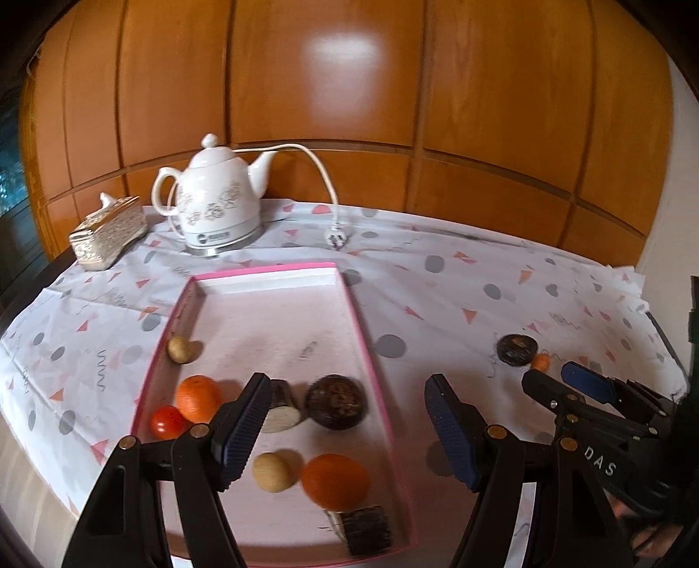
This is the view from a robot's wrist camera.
Report the depth difference of the surface at (574, 323) with respect to the surface at (294, 335). In cm, please.

5.1cm

So is the surface at (353, 129) further from the camera than 70cm, would you say? True or false?

False

Measure the surface at (233, 434) to the surface at (574, 323), straight line. In cm, please.

46.5cm

Is the surface at (192, 140) more than 70cm from where the picture was taken? True or false?

False

